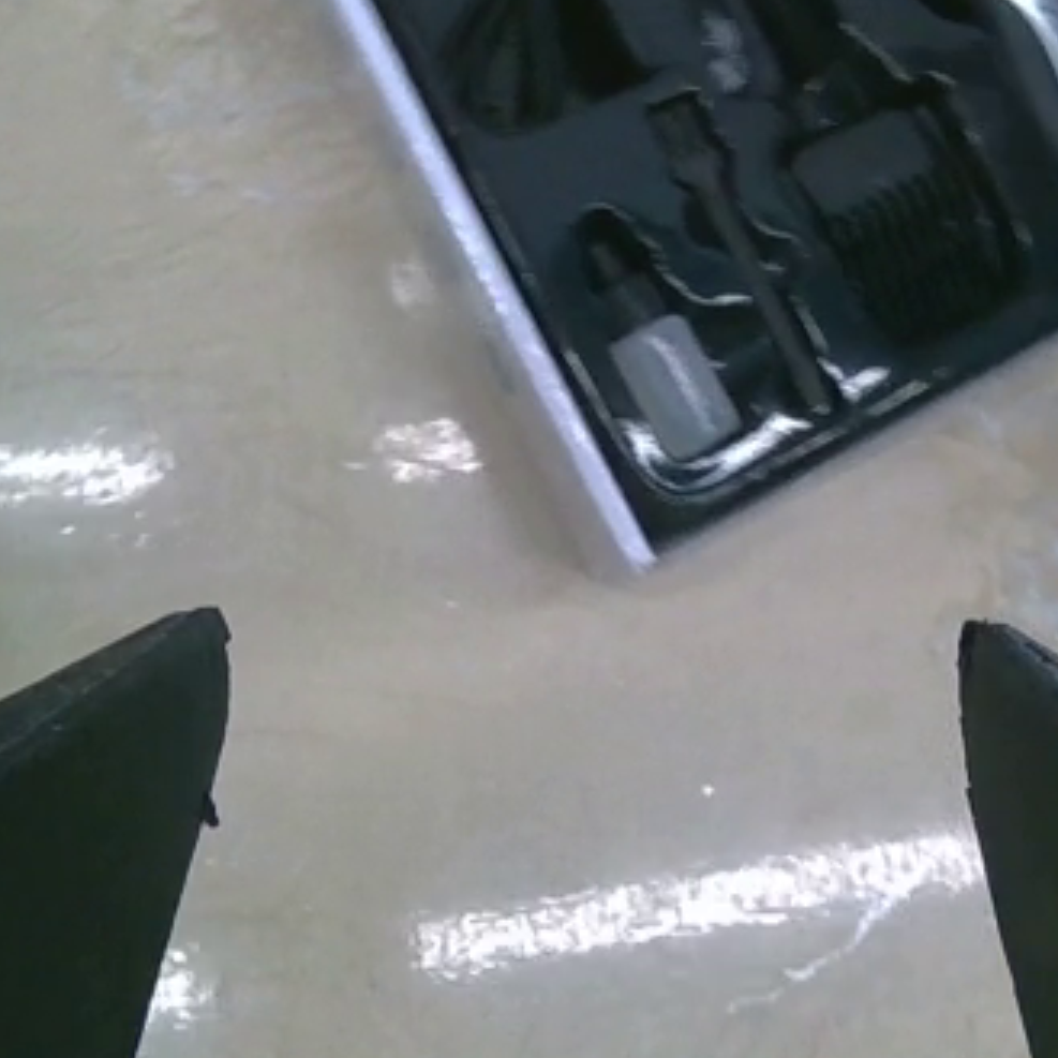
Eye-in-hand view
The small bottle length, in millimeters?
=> about 55 mm
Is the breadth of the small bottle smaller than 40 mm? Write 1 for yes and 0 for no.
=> 1
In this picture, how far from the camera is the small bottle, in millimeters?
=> about 288 mm
